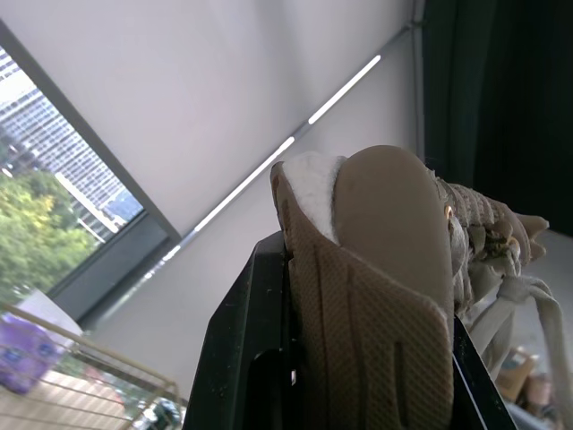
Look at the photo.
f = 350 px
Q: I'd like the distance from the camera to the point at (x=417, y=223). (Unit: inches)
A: 3 in.
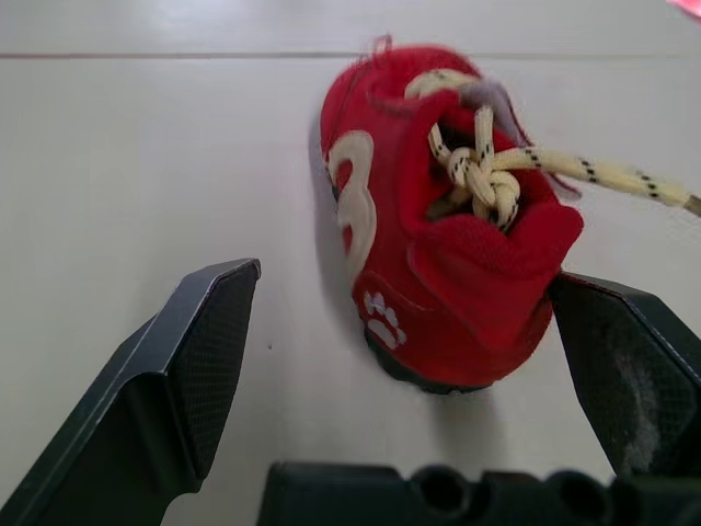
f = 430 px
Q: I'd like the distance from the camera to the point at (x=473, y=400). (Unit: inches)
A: 5 in.
